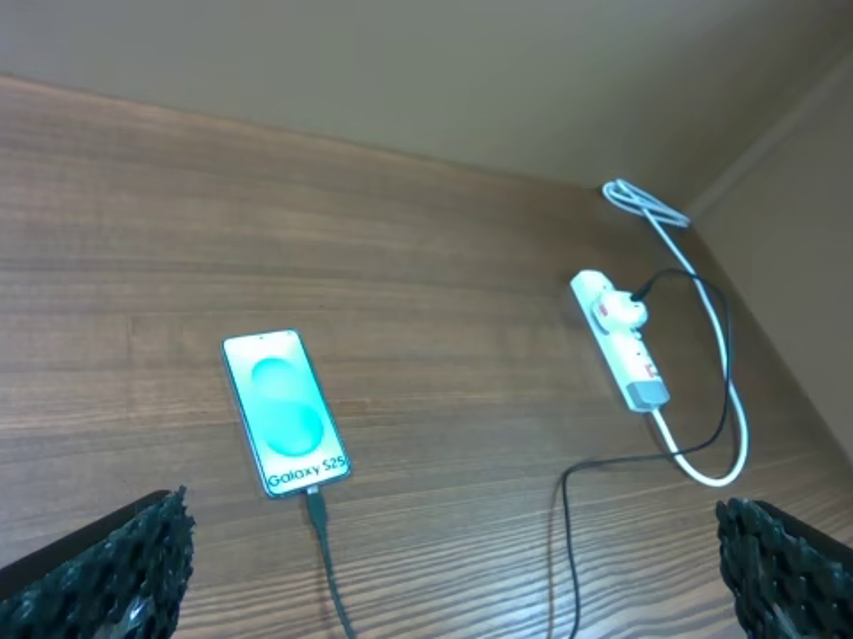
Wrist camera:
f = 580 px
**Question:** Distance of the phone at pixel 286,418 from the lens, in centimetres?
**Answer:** About 47.3 cm.

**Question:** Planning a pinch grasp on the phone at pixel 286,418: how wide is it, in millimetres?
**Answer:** It's about 68 mm across.

